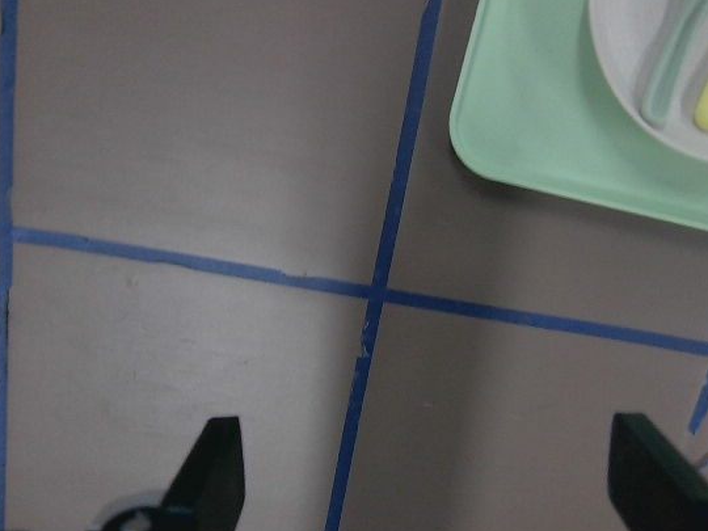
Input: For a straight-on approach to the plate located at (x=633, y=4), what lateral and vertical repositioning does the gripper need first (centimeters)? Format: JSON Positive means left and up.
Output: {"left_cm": -12.6, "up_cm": 15.4}
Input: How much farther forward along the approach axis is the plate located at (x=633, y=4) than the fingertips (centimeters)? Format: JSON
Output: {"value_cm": 22.4}
